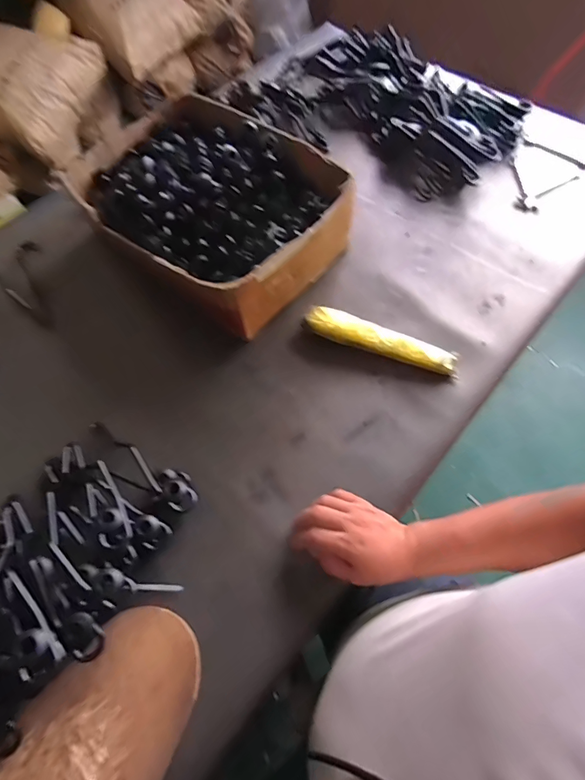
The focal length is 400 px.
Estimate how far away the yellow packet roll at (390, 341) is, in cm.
61.9
